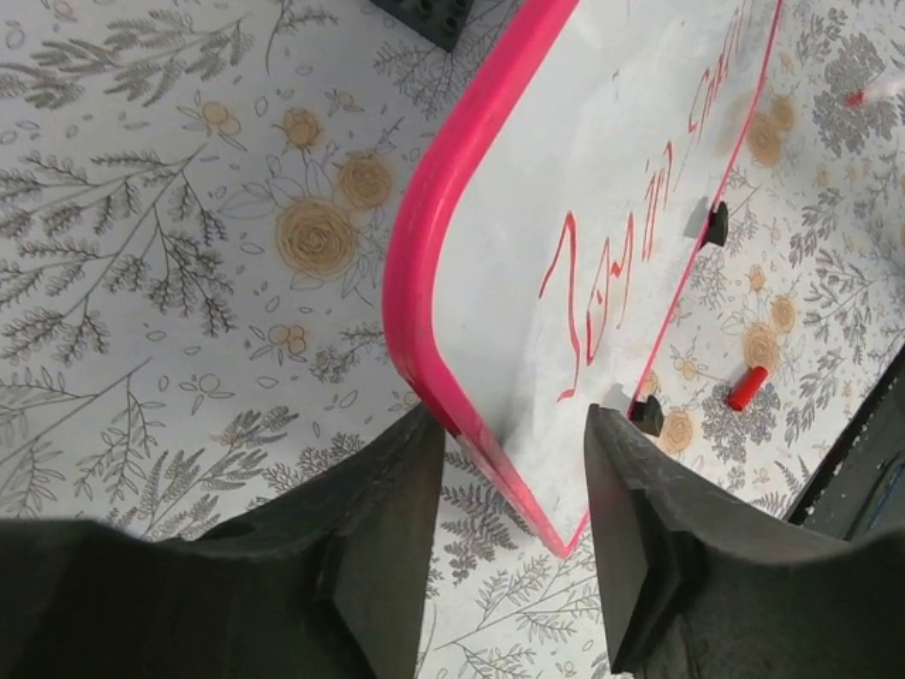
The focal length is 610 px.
Prompt: Which side of the image is free of the red cap at (743, 395), right or left?
Response: left

Prompt: Sorting detections by x descending, would the red cap at (743, 395) come after or before an object sitting exactly at the image centre?
Response: before

